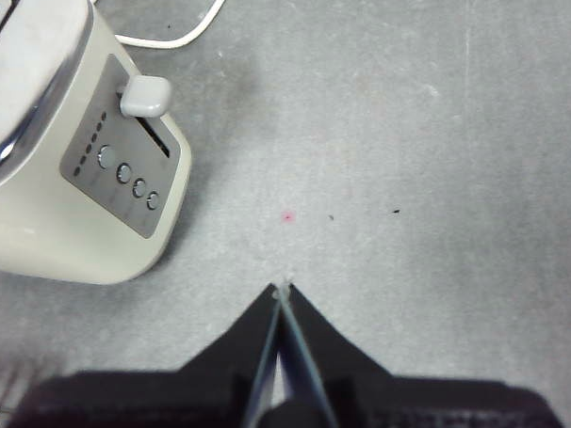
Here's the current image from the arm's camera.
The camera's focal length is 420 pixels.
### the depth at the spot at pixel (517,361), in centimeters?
29.0 centimeters

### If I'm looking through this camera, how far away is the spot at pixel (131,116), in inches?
10.2 inches

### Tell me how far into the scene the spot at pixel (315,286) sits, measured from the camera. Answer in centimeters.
33.1 centimeters

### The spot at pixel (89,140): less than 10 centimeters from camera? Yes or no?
no

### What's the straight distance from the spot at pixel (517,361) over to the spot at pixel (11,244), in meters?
0.328 meters

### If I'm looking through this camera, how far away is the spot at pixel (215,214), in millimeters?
369 millimeters

